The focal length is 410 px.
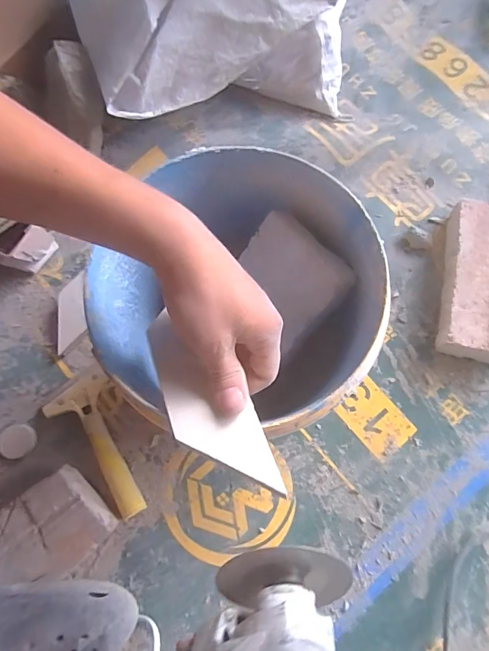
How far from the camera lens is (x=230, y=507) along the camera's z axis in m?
0.51

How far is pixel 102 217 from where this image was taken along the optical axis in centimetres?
25.1

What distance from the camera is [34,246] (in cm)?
56.6

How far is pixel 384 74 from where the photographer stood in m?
0.64

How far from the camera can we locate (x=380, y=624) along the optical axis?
0.45 meters

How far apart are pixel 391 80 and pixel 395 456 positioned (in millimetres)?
583

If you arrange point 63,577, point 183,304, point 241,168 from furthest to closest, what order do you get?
point 63,577 → point 241,168 → point 183,304

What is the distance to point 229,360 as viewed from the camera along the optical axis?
28.6cm

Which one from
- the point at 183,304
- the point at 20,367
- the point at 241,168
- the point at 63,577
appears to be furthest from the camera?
the point at 20,367

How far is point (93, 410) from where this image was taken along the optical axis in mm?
544

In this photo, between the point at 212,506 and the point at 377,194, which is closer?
the point at 212,506

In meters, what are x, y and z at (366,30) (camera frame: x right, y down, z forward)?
(0.208, -0.485, 0.666)

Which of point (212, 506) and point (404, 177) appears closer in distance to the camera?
point (212, 506)

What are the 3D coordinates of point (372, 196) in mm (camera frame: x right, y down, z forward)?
(197, -192, 596)

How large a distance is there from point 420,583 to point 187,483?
12.13 inches

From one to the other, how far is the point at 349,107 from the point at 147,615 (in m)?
0.76

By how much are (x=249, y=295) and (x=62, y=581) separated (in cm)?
40.8

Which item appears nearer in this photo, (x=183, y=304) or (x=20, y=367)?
(x=183, y=304)

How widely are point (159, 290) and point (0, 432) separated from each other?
0.29 metres

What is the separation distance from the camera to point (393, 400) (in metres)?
0.52

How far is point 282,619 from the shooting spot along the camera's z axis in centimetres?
24.3

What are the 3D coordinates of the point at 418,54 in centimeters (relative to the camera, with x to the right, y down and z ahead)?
(29.2, -44.4, 65.2)

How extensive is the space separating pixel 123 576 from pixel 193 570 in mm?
83
